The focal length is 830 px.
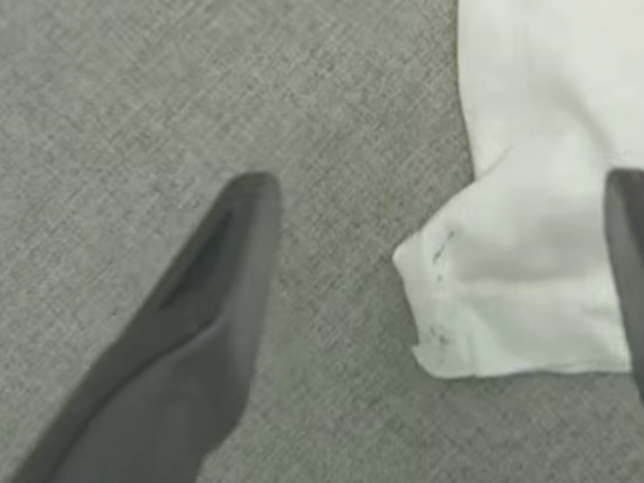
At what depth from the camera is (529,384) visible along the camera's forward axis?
0.17m

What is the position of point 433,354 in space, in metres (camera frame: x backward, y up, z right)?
(-0.162, -0.022, 0.022)

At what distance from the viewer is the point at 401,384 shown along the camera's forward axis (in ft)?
0.56

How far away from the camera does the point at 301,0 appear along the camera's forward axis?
17.6cm

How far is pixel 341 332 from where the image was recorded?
174 mm

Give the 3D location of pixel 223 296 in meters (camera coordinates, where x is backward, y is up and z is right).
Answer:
(-0.084, -0.005, -0.010)

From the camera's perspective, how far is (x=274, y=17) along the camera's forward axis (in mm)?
177

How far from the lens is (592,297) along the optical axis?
15.8 cm

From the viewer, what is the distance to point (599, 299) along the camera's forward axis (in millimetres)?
157

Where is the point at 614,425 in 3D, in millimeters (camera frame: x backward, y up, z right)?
(-165, -37, 59)

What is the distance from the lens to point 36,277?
0.19m

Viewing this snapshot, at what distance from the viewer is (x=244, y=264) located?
8.9 cm

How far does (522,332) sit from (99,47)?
4.37 inches
